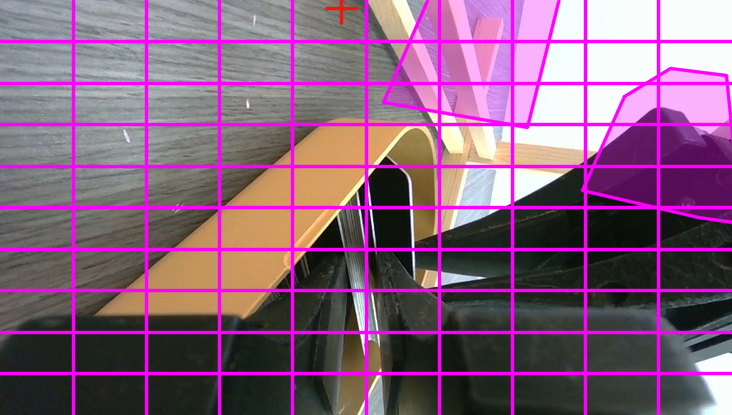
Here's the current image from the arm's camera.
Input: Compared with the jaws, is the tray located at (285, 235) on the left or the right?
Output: Left
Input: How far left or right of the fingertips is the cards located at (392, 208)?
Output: 0.013 metres right
